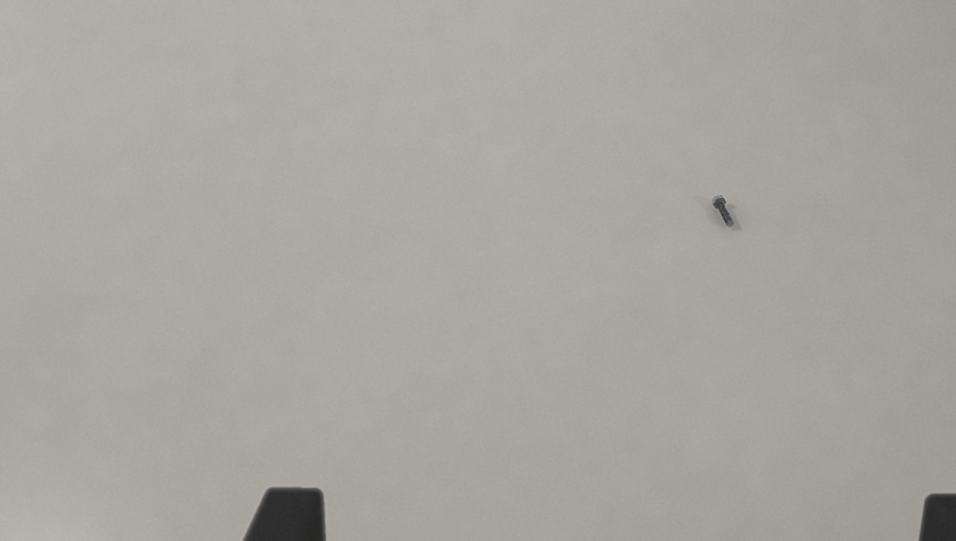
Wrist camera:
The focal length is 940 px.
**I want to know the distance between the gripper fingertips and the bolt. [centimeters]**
Approximately 25.1 cm.

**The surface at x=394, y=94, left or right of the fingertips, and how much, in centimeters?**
My estimate is 7.0 cm left.

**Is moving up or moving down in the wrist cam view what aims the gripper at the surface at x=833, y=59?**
Head up to aim at the surface at x=833, y=59.

